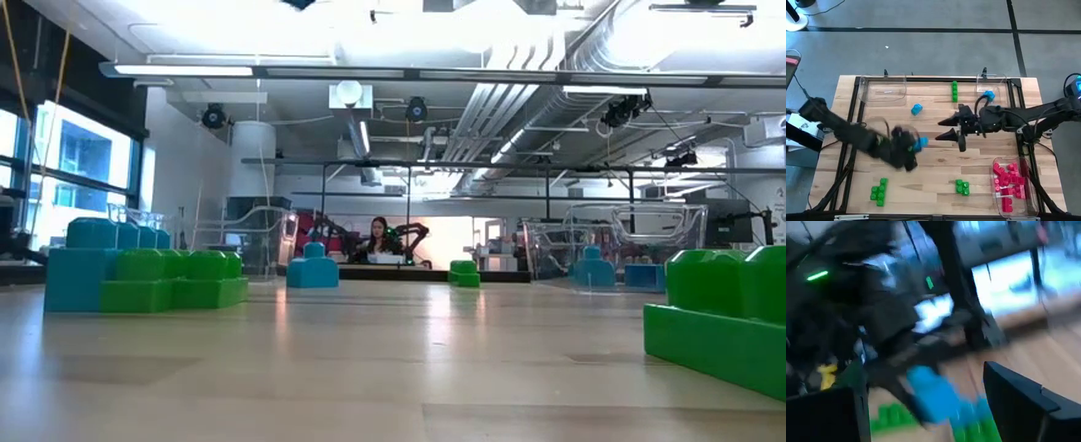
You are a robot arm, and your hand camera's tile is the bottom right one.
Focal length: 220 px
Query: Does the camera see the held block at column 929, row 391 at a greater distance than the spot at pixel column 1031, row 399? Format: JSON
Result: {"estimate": true}
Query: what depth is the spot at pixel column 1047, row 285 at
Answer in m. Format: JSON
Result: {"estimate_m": 2.484}
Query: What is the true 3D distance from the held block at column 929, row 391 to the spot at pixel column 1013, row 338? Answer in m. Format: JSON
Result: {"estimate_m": 0.494}
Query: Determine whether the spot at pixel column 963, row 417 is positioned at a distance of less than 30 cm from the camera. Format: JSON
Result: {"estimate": false}
